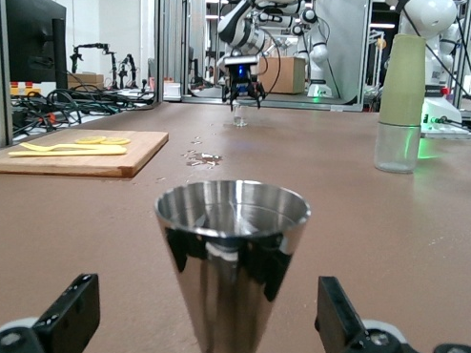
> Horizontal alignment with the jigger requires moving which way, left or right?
Right
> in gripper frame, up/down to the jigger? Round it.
Up by 3 centimetres
